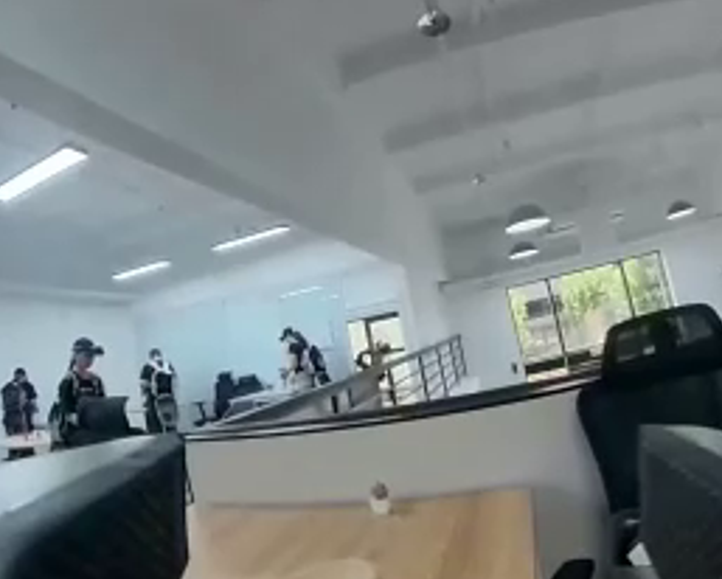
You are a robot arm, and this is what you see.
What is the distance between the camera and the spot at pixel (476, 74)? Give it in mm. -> 3937 mm
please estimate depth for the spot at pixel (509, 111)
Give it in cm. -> 448.5 cm
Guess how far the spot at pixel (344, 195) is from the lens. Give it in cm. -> 363.2 cm
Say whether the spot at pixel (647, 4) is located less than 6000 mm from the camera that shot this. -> Yes
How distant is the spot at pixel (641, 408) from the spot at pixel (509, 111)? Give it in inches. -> 173.3 in
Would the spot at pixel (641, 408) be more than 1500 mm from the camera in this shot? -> No
